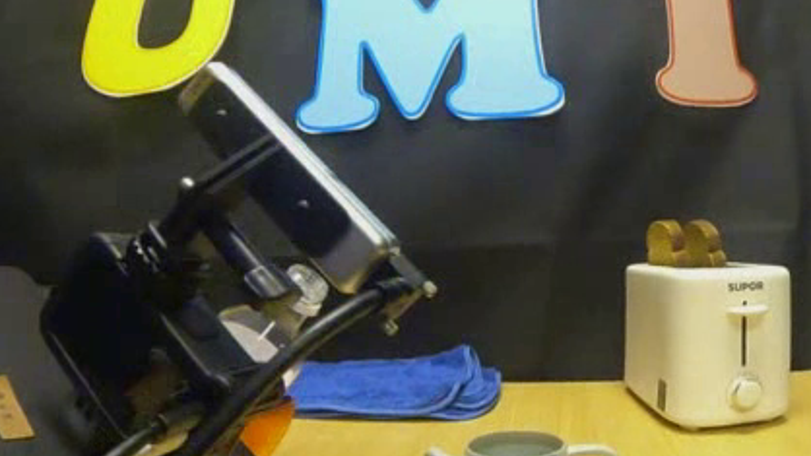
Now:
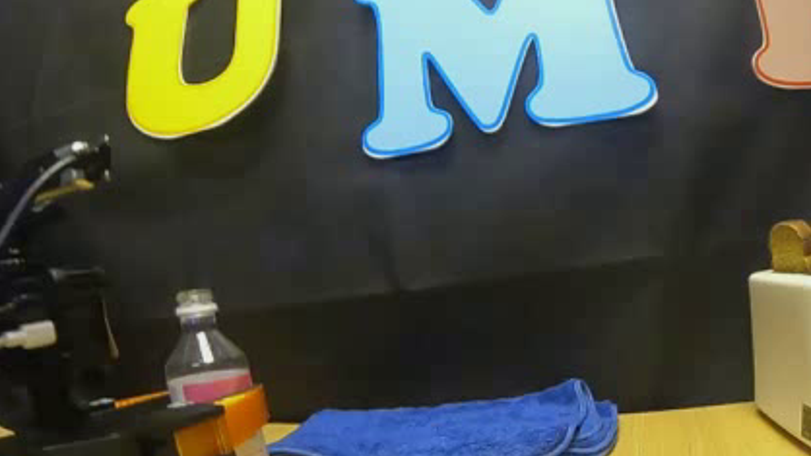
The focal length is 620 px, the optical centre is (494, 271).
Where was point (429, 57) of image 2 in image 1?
[366, 45]
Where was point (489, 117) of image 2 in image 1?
[412, 105]
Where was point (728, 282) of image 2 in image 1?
[609, 271]
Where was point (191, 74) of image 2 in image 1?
[145, 39]
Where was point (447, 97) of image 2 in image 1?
[376, 84]
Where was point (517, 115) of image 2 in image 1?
[437, 106]
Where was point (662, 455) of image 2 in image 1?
[535, 415]
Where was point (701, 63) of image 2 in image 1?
[610, 74]
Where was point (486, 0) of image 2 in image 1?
out of view
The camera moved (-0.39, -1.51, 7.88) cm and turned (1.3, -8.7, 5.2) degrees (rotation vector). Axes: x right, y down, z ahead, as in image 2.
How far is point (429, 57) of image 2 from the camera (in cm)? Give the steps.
In image 1: (366, 45)
Lens distortion: too large to triangulate
Depth ≈ 69.8 cm
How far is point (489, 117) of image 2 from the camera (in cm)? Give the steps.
In image 1: (412, 105)
Lens distortion: too large to triangulate
Depth ≈ 68.2 cm
